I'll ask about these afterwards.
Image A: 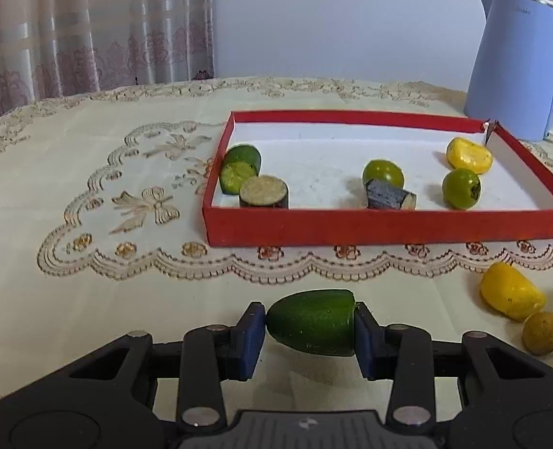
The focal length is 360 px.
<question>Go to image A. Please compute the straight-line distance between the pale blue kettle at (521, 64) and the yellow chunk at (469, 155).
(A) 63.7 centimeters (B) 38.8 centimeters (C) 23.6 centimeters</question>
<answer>C</answer>
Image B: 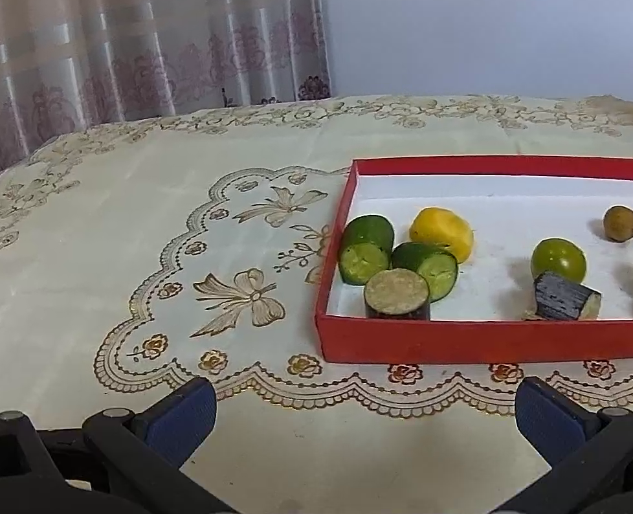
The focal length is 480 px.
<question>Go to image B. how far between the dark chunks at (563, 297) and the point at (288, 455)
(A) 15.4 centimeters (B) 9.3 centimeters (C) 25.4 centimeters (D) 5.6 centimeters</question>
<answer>A</answer>
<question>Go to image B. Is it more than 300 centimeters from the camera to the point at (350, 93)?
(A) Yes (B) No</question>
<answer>B</answer>
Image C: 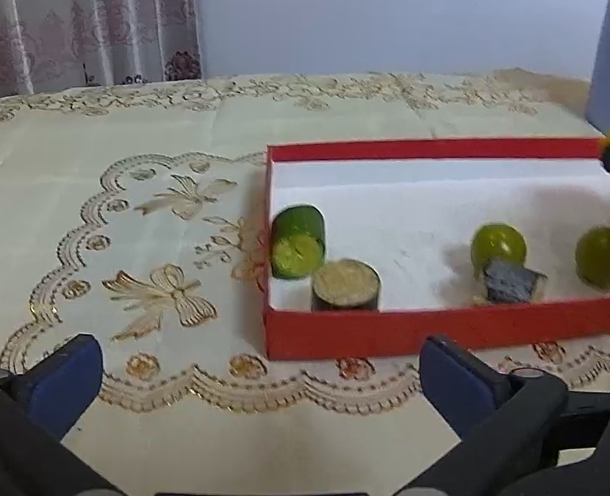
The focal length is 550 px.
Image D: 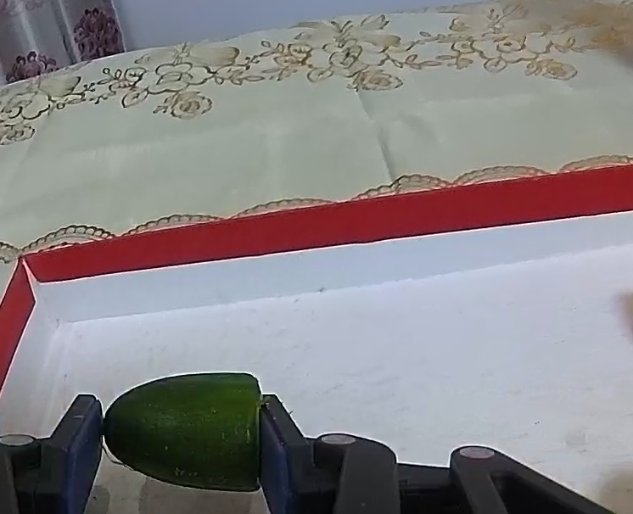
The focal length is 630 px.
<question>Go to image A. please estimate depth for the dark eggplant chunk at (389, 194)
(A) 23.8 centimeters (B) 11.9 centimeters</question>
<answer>A</answer>
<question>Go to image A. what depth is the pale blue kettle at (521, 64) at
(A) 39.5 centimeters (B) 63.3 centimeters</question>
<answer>A</answer>
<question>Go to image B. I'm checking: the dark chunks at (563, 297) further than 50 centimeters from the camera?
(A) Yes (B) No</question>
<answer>B</answer>
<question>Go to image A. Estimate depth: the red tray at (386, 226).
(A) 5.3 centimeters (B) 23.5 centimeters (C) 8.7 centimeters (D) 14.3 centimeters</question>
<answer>B</answer>
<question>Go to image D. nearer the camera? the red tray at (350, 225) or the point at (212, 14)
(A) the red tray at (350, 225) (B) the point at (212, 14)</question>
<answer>A</answer>
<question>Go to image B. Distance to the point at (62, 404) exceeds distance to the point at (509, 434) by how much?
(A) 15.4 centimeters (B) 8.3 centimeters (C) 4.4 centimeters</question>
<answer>C</answer>
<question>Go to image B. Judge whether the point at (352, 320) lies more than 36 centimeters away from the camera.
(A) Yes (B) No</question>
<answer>B</answer>
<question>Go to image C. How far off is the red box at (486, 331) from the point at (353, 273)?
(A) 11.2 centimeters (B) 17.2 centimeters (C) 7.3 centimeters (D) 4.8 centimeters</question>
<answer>C</answer>
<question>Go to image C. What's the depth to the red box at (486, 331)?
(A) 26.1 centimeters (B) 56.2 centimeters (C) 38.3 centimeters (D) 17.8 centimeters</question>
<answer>A</answer>
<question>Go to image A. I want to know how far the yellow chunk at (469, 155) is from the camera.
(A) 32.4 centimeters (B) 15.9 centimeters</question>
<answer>A</answer>
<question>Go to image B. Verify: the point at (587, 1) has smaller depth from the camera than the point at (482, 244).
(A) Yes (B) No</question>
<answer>B</answer>
